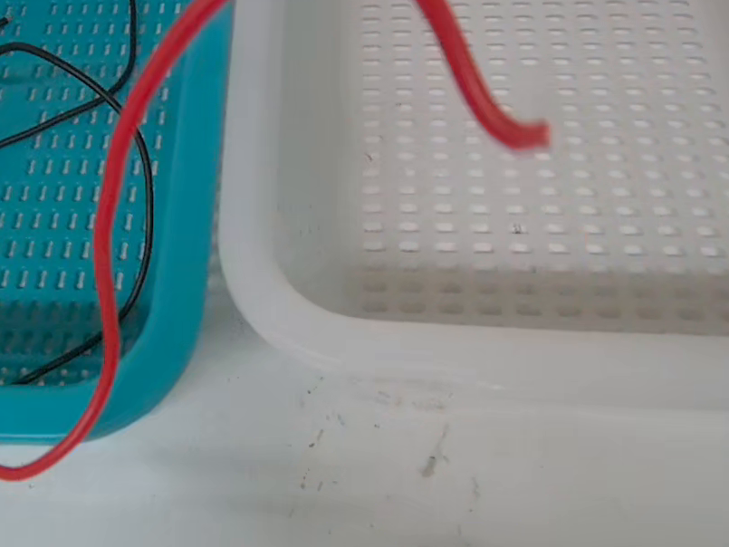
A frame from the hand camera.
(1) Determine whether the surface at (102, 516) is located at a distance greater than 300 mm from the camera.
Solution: No
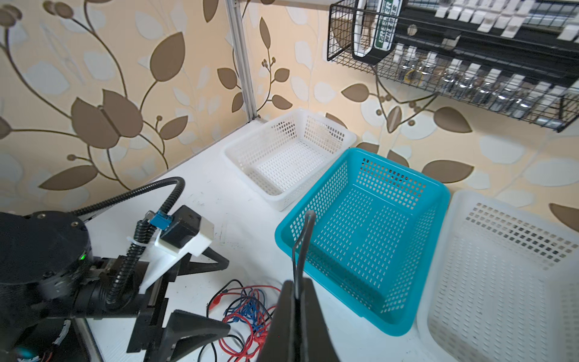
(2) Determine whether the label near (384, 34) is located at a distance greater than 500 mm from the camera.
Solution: No
